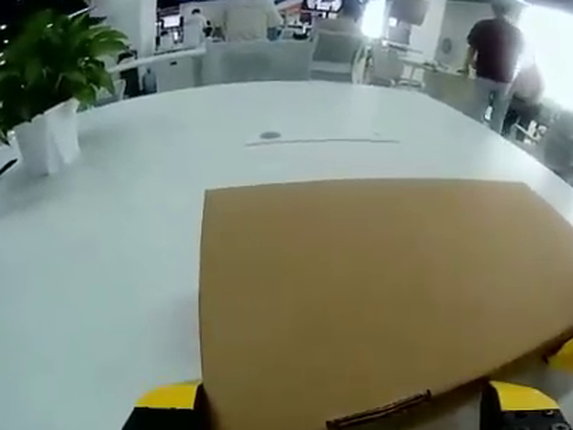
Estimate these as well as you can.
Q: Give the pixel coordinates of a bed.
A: I don't see a bed.
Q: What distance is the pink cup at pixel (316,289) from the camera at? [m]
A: I don't see the pink cup anywhere in the frame.
Q: Camera-to-brown cardboard shoe box at pixel (383,294) range? [m]
A: Roughly 0.123 m
